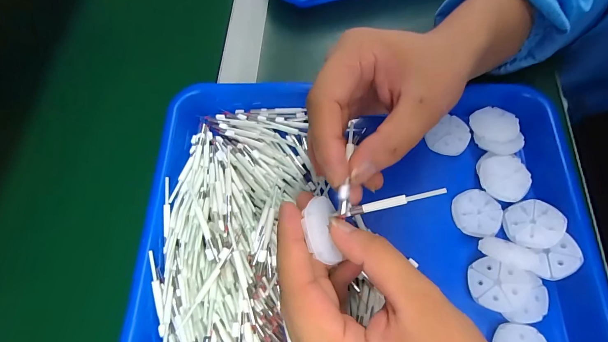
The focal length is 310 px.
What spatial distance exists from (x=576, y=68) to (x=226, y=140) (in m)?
0.333

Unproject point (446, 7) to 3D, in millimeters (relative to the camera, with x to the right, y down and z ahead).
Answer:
(128, -147, 277)

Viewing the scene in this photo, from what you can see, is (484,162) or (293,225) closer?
(293,225)

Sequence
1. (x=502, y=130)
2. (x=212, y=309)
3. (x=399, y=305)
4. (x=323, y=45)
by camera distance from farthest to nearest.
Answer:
(x=323, y=45) > (x=502, y=130) > (x=212, y=309) > (x=399, y=305)

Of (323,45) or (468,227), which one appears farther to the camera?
(323,45)

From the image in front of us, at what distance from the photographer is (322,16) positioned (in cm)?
34.9

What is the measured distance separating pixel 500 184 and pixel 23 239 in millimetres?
872

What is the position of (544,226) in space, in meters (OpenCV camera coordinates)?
(0.180, 0.042, 0.232)

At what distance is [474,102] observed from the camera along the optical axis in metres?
0.278

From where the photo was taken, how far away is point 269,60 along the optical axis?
0.321m

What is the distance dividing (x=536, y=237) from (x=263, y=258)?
20.3cm

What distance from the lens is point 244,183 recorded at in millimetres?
253

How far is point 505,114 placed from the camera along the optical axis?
0.271 m

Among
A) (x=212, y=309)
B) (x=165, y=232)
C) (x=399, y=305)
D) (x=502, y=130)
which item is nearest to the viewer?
(x=399, y=305)

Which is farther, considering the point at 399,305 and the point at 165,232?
the point at 165,232

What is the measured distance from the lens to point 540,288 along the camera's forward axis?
0.745ft

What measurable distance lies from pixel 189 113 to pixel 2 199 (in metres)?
0.654

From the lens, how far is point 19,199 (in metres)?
0.671

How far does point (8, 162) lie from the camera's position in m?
0.659

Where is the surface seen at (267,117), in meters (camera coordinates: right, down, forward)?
(-0.034, -0.049, 0.283)

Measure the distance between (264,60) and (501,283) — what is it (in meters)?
0.286

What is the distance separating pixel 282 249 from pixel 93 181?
2.578 ft

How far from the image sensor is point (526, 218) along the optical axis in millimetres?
239
